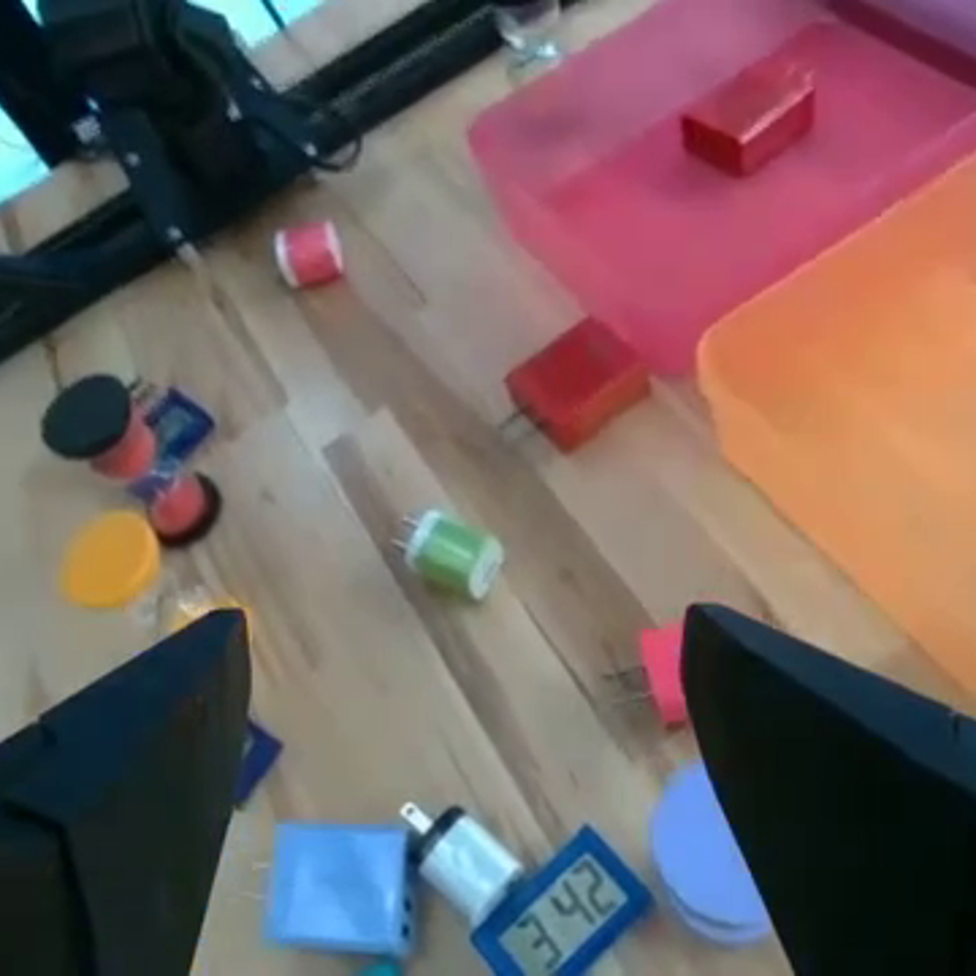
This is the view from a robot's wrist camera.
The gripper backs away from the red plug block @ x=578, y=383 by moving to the left.
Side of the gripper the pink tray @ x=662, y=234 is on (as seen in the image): right
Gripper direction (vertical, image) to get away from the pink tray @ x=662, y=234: down.
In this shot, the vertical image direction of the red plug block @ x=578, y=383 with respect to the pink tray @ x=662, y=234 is down.
